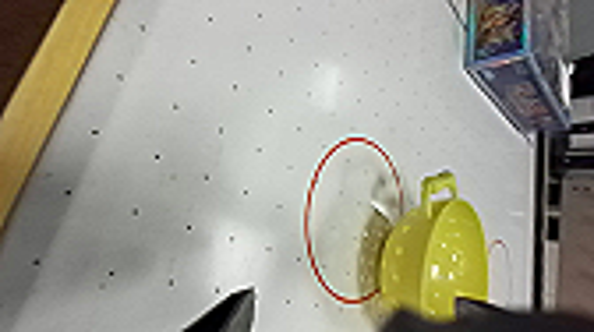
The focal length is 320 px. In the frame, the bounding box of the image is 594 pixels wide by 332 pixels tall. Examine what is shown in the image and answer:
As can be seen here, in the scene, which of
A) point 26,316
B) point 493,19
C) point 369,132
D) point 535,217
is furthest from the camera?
point 535,217

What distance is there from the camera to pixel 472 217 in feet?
0.859

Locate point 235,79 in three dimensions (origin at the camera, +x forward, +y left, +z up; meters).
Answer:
(0.182, 0.035, 0.049)

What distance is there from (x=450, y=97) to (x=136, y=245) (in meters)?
0.383

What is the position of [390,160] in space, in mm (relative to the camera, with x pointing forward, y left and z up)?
(287, -84, 5)

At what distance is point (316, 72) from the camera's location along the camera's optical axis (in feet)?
0.758

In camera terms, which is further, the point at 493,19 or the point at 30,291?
the point at 493,19

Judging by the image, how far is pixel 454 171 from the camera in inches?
15.33

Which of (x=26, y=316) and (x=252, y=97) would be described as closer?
(x=26, y=316)

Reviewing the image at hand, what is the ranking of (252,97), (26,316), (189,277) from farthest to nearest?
1. (252,97)
2. (189,277)
3. (26,316)

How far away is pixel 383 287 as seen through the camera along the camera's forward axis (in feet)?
0.734

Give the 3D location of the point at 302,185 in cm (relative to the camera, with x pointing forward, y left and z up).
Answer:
(20.7, -0.3, -1.3)

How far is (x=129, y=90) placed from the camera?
5.52 inches

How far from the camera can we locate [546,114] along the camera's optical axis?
51.8 cm

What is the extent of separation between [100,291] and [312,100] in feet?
0.535

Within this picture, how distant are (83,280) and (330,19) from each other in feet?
0.751

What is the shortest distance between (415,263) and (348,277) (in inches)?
2.01

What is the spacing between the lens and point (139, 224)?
0.457ft

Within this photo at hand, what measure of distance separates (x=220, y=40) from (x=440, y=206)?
18.4 centimetres

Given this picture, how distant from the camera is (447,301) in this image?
0.912ft

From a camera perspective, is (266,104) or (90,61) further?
(266,104)

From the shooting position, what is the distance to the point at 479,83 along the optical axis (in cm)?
44.7

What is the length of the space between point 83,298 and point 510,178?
24.28 inches
